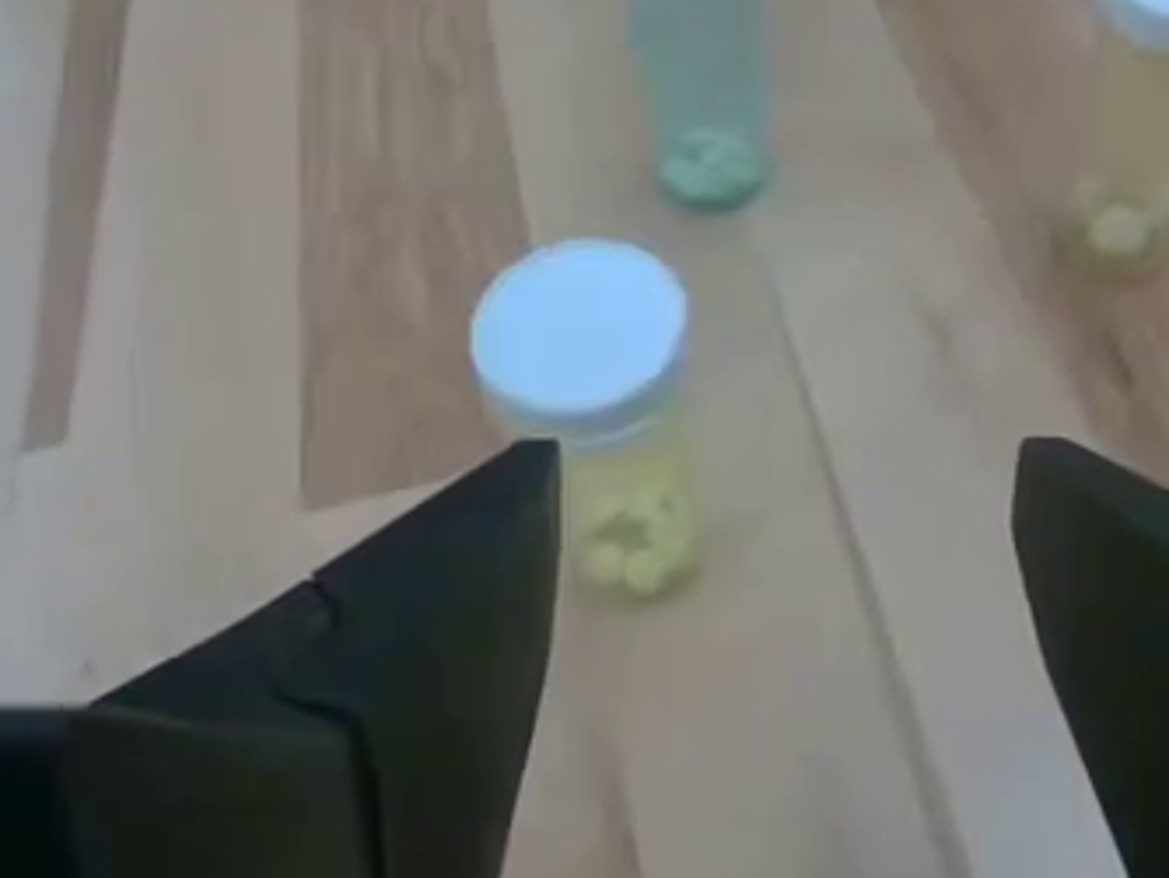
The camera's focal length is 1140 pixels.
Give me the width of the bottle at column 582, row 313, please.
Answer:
Approx. 2.0 cm
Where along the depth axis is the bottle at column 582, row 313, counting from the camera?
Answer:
Approx. 13.8 cm
